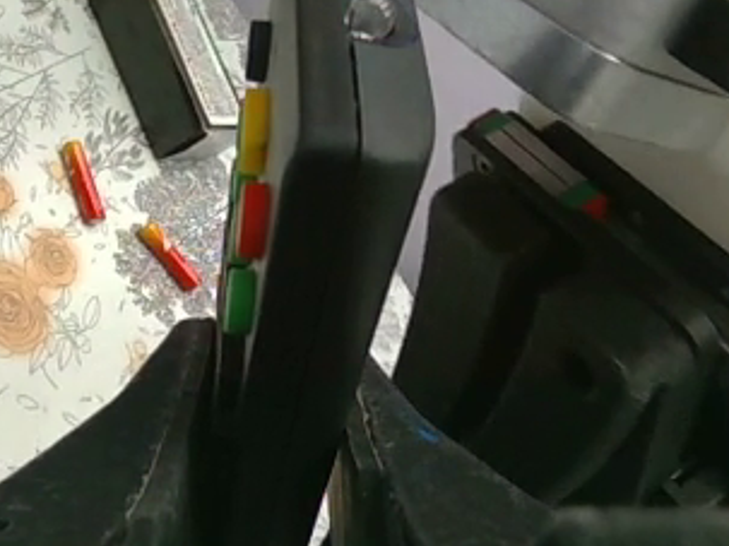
**What distance is pixel (576, 188) from the camera at in cm?**
Roughly 16.4 cm.

**What distance is pixel (268, 412) from the camera at in cm?**
Roughly 9.0 cm.

**What distance is pixel (366, 518) from the camera at in cm?**
Roughly 7.7 cm.

